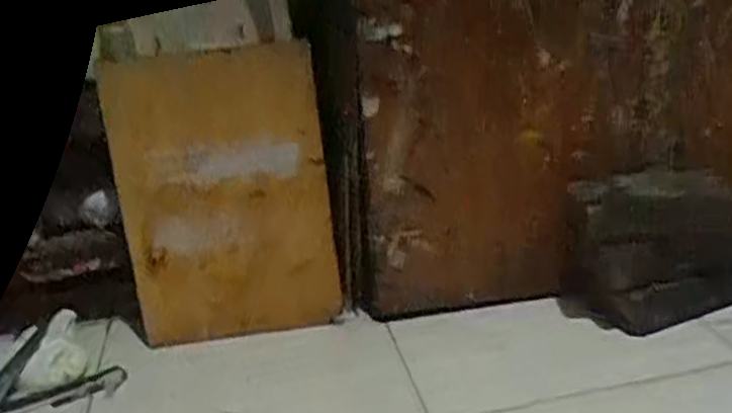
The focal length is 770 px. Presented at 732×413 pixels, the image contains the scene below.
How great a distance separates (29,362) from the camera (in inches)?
40.38

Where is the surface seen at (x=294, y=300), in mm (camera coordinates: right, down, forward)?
(-101, 132, 1089)

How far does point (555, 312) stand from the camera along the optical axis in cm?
107.0

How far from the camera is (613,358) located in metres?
0.935

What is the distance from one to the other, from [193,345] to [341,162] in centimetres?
31.9

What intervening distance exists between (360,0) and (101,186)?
46.0 cm

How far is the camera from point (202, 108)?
1.032m

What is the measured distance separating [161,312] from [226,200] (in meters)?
0.183

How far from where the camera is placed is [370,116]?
0.971 m

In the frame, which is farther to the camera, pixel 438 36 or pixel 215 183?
pixel 215 183

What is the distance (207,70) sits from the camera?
3.345 ft

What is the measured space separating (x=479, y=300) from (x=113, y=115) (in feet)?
1.850

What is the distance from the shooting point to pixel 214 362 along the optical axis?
99.0 cm

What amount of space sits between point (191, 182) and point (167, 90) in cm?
12.8

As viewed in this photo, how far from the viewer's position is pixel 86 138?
1064 millimetres

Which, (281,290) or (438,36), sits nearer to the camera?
(438,36)

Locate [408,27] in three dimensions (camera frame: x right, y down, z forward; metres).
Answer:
(0.050, -0.210, 0.904)

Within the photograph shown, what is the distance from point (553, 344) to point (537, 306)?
0.118 m

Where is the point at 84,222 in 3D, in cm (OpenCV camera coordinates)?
(-40.4, 2.2, 110.3)

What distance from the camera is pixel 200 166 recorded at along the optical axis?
104.3cm
